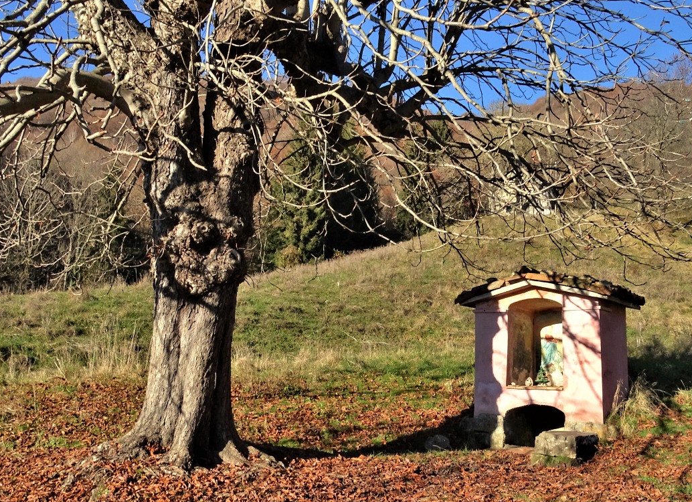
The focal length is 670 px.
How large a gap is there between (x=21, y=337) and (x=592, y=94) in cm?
1284

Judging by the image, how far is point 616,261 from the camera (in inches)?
1030

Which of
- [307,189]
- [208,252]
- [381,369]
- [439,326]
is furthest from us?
[439,326]

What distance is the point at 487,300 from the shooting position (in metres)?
9.91

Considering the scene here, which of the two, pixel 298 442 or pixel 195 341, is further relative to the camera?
pixel 298 442

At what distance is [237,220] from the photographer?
6565mm

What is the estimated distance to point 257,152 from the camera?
6.71m

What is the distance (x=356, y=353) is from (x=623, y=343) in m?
6.99

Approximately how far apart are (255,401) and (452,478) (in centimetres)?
459

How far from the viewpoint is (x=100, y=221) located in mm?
6731

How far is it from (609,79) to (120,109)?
4.75 meters

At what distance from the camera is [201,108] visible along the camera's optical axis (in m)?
7.29

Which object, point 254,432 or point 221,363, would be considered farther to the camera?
point 254,432

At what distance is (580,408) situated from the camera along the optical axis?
907cm

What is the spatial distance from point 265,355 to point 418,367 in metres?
3.48

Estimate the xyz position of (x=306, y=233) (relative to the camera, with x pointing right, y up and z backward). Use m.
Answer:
(-1.84, 0.80, -31.41)

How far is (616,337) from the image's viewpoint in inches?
392

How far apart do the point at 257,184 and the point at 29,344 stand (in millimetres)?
9946

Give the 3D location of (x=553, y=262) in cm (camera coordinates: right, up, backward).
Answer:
(777, -44, -2472)

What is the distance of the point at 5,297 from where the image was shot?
1891cm

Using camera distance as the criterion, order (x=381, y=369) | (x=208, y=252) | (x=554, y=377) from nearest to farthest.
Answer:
(x=208, y=252)
(x=554, y=377)
(x=381, y=369)

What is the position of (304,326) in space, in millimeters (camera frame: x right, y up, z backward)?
(-1133, -2110, -18810)
